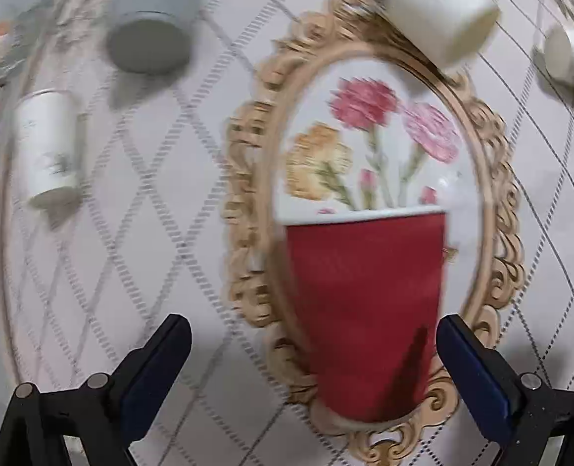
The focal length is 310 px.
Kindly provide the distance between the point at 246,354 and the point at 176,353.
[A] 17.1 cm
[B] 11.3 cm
B
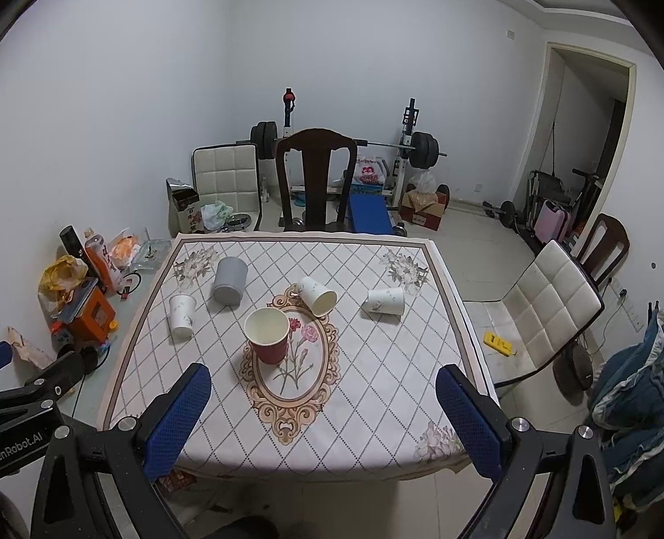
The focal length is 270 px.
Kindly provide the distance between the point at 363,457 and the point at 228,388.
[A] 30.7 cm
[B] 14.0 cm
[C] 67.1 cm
A
